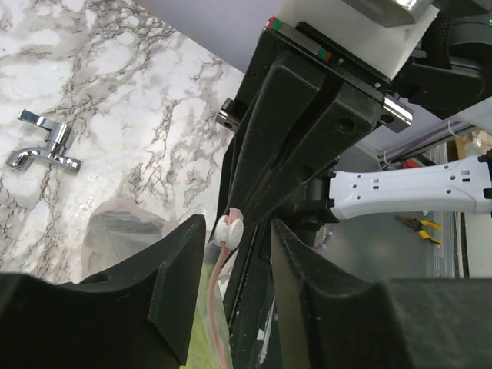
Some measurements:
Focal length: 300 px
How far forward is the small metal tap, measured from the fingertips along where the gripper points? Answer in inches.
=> The along-axis distance from the fingertips to the small metal tap works out to 9 inches.
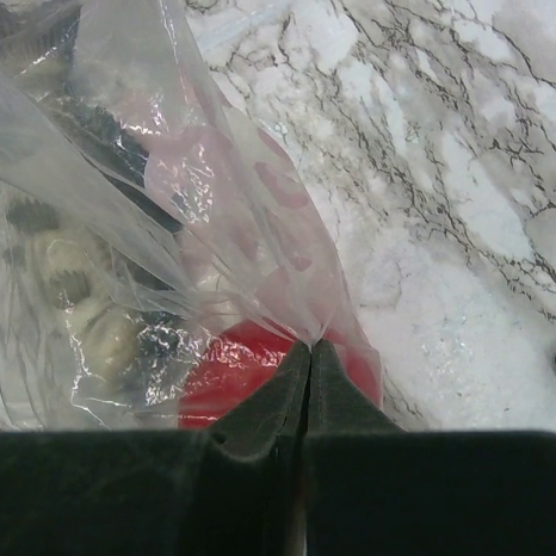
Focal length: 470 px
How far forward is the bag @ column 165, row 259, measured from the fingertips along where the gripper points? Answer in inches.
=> The along-axis distance from the fingertips to the bag works out to 3 inches.
